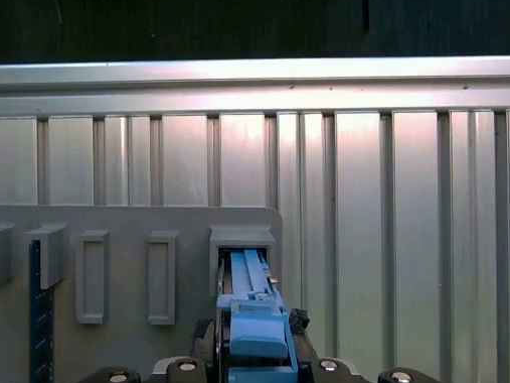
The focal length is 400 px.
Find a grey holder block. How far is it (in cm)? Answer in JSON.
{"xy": [160, 241], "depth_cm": 25.8}
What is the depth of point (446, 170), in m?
0.274
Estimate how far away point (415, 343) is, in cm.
27.4
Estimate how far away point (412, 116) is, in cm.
27.3
